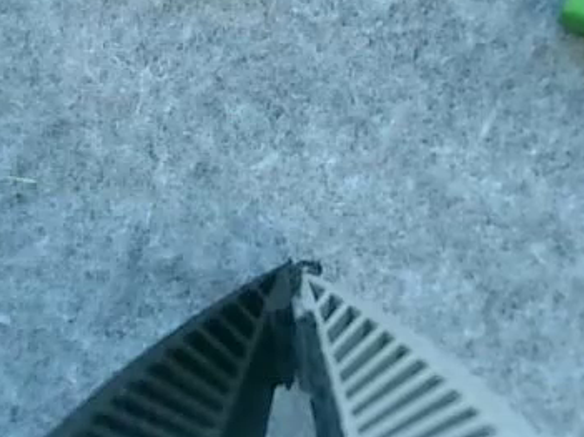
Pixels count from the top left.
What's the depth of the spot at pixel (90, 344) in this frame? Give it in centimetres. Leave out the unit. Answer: 14.0
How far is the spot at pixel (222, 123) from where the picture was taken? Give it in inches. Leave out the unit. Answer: 5.4
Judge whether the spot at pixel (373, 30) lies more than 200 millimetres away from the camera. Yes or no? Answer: No
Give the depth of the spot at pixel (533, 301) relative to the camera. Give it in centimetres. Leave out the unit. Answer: 12.7
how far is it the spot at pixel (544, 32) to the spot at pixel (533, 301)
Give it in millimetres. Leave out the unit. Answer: 47
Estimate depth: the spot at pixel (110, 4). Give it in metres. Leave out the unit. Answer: 0.142
